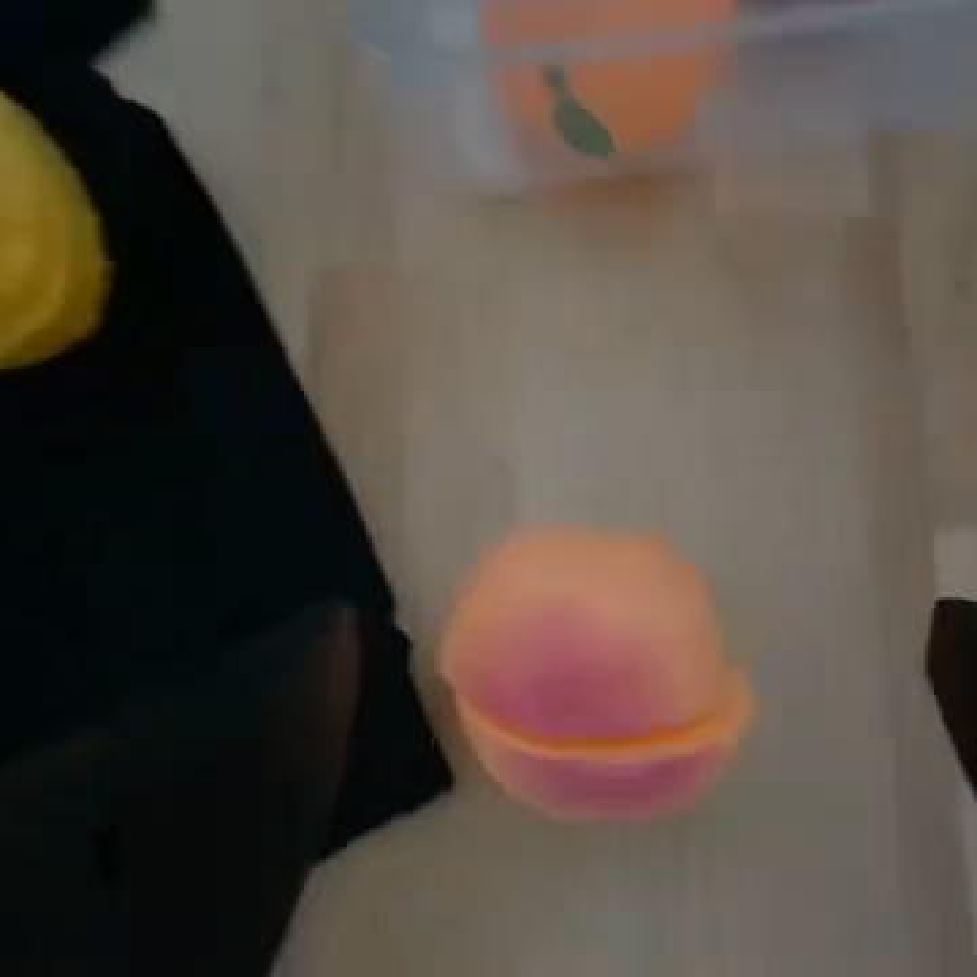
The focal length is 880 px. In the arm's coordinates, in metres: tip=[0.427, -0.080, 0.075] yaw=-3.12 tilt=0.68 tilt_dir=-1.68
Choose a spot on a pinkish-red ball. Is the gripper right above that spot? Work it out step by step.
Pinkish-red ball: at (595, 674)
Spot straight below the gripper: (605, 688)
Error right in the picture ≈ -0.002 m
Error up in the picture ≈ 0.002 m
Picture right, in the arm's axes = (cos(yaw), sin(yaw)) = (cos(-3.12), sin(-3.12)) = (-1.000, -0.022)
Picture up, in the arm's axes = (-sin(yaw), cos(yaw)) = (0.022, -1.000)
Move = error right * picture right + error up * picture up = -0.002 * (-1.000, -0.022) + 0.002 * (0.022, -1.000) = (0.002, -0.002) m
New position = tip + move = (0.427, -0.080) + (0.002, -0.002) = (0.429, -0.082) m
Length of the move = sqrt(0.002^2 + (-0.002)^2) = 0.003 m
Lined up (within 0.02 m)? 0.003 < 0.02, so yes
